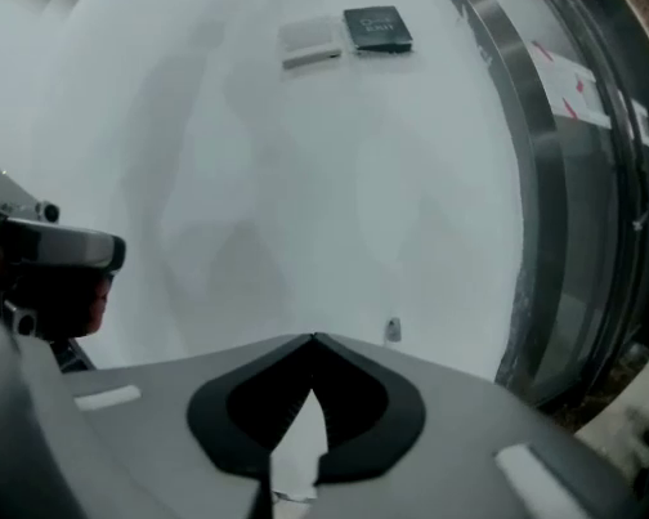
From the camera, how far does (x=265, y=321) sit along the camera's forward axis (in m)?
0.303

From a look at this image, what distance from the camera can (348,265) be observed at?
266 millimetres

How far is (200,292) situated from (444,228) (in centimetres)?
40.1

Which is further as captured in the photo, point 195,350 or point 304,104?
point 195,350

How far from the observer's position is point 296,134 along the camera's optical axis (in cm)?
23.0

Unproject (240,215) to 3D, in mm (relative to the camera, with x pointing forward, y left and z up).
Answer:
(267, 125, 63)

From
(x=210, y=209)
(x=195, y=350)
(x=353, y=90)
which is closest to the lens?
(x=353, y=90)

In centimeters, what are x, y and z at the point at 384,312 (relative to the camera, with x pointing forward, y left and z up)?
(27.5, -8.7, -7.7)

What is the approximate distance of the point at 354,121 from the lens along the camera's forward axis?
21.8cm

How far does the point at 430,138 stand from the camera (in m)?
0.210

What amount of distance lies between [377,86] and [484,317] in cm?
37.7

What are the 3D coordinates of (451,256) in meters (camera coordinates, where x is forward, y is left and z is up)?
(0.245, -0.176, 0.001)

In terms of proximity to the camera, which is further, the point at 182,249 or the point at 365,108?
the point at 182,249

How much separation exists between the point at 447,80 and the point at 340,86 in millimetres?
157

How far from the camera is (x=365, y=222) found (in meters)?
0.249

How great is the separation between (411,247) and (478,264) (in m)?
0.108

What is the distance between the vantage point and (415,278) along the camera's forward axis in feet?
0.850

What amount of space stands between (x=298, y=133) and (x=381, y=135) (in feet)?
0.369

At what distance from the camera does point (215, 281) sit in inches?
11.78

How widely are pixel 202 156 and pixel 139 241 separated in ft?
0.769

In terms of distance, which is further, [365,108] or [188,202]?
[188,202]

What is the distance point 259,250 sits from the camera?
276 millimetres

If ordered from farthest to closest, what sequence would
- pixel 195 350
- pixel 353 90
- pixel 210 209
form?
pixel 195 350 > pixel 210 209 > pixel 353 90
